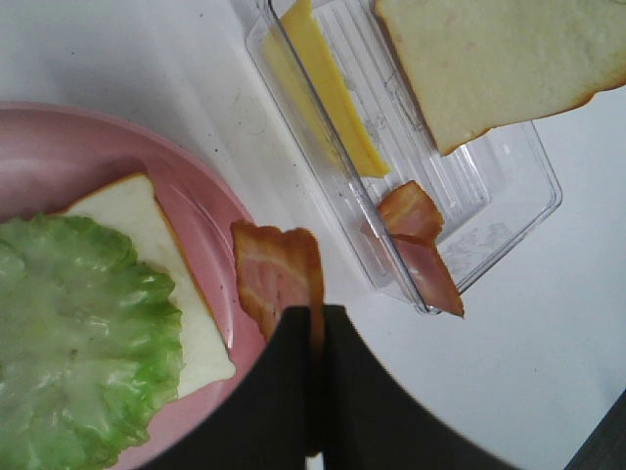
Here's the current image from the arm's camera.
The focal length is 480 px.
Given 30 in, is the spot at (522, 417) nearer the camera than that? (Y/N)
Y

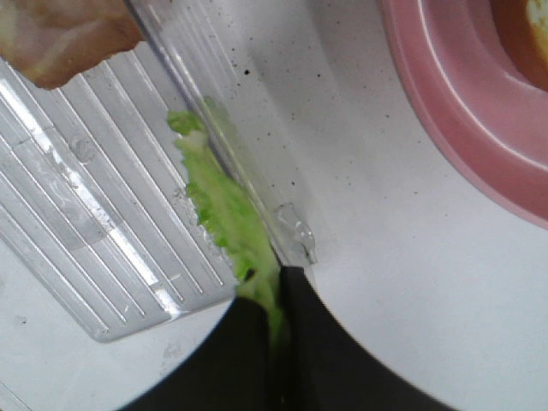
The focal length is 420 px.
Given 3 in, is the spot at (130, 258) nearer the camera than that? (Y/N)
N

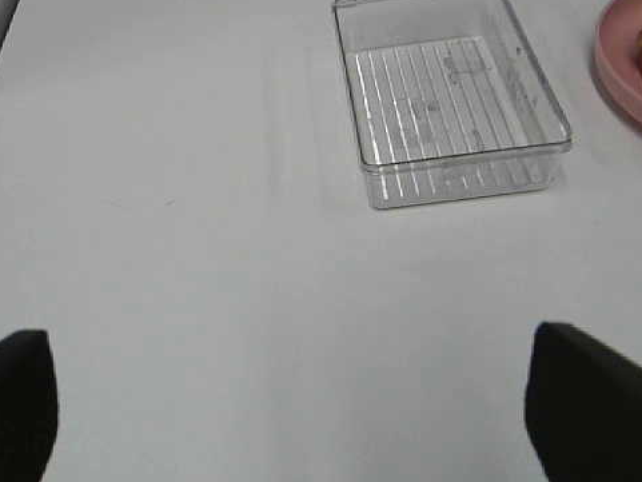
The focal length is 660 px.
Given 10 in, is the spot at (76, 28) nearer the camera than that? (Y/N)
N

